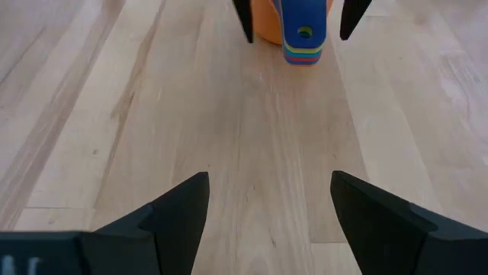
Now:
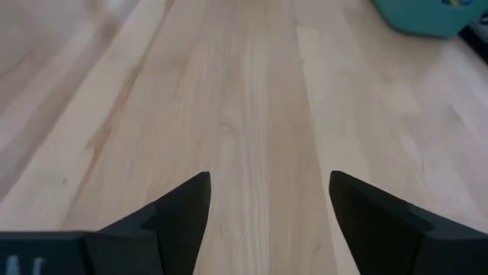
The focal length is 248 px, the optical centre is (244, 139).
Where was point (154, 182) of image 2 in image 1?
[183, 145]
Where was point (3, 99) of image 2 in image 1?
[26, 76]
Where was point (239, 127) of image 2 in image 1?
[264, 84]
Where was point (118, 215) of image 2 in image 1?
[151, 179]
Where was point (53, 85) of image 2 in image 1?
[71, 57]
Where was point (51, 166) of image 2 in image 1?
[80, 136]
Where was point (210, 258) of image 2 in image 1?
[248, 216]
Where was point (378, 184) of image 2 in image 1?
[422, 132]
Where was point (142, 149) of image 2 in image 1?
[166, 113]
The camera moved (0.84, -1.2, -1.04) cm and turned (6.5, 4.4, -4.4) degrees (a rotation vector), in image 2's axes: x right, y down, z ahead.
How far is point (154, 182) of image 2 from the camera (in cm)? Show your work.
Match in image 1: (183, 145)
Lens distortion: small
With the camera's turn undone = (183, 145) rotated by (-6.5, -4.4, 4.4) degrees = (160, 168)
Shift in y = 168 - 182 = -14 px
Pixels from centre = 168 - 139 = 29 px
Depth = (focal length * move down - pixels from centre * move ahead) / shift = (248 * (-1.2) - 29 * (-1.04)) / (-14) = (-297.6 - (-30.16)) / (-14) = -267.44 / (-14) = 19.1 cm
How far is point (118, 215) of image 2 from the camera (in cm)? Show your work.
Match in image 1: (151, 179)
Lens distortion: small
With the camera's turn undone = (151, 179) rotated by (-6.5, -4.4, 4.4) degrees = (122, 202)
Shift in y = 202 - 215 = -13 px
Pixels from centre = 202 - 139 = 63 px
Depth = (focal length * move down - pixels from centre * move ahead) / shift = (248 * (-1.2) - 63 * (-1.04)) / (-13) = (-297.6 - (-65.52)) / (-13) = -232.08 / (-13) = 17.9 cm
